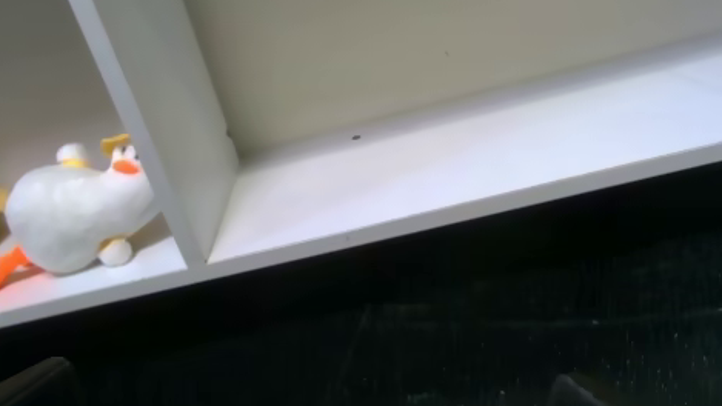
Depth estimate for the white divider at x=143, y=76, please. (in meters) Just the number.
0.290

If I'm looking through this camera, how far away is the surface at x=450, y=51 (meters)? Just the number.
0.477

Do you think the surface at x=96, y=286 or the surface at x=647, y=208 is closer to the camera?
surface at x=96, y=286

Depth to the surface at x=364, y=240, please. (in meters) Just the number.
0.312

